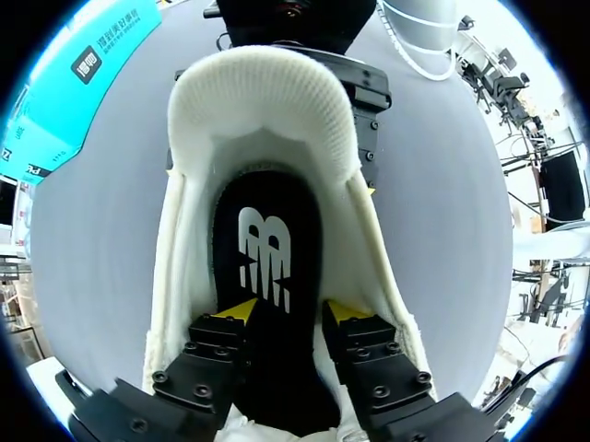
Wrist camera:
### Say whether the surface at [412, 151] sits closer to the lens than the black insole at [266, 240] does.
Nope

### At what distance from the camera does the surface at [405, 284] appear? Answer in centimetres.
I'd estimate 14 centimetres.

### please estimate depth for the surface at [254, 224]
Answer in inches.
Maybe 4 inches.

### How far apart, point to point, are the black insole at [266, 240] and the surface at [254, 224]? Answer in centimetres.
Approximately 1 centimetre.

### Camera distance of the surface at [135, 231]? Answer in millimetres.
The surface at [135, 231] sits about 130 millimetres away.

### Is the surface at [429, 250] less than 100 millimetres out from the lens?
Nope

